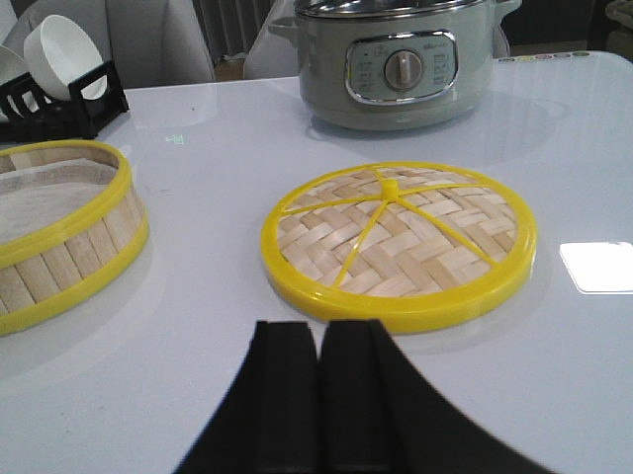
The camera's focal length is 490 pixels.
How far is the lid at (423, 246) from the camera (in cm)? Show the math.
Real size ≈ 20.7 cm
Edges: (261, 246), (534, 246)
Size in pixels = 534 - 261 = 273 px
Depth = focal length * real size / size in pixels = 490 * 20.7 / 273 = 37.2 cm
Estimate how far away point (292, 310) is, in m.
0.356
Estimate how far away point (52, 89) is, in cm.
67.2
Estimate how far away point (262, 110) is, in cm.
73.2
